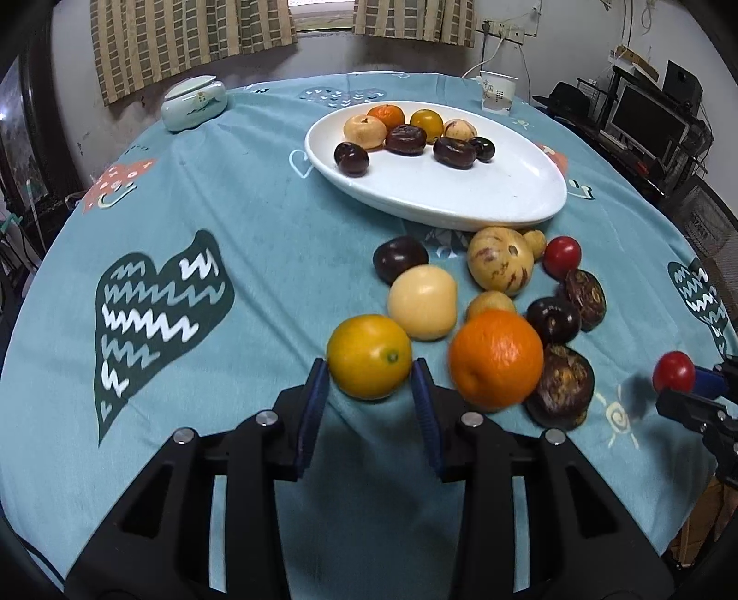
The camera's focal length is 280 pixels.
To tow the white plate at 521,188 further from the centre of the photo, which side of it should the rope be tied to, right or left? right
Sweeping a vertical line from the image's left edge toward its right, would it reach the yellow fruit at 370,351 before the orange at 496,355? yes
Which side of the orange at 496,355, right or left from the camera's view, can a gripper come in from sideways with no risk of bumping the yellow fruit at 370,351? right
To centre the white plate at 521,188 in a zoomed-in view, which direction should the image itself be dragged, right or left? left
